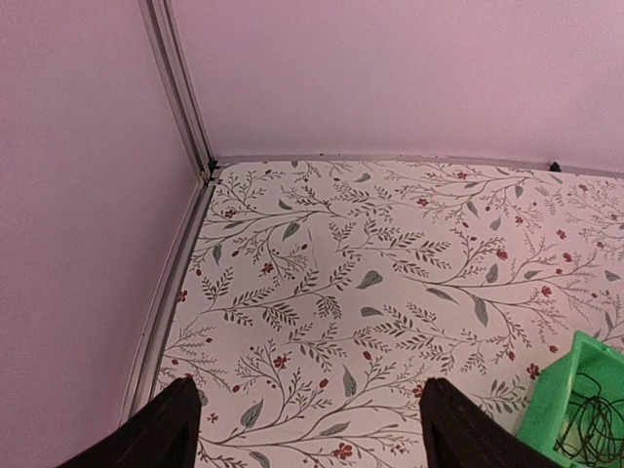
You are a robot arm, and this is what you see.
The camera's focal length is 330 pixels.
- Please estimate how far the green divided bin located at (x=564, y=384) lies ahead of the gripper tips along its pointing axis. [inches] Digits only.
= 2.3
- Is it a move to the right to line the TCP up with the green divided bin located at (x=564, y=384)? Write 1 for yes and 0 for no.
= 1
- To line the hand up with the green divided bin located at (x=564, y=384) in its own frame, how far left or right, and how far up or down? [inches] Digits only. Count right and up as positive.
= 8.0, -4.2
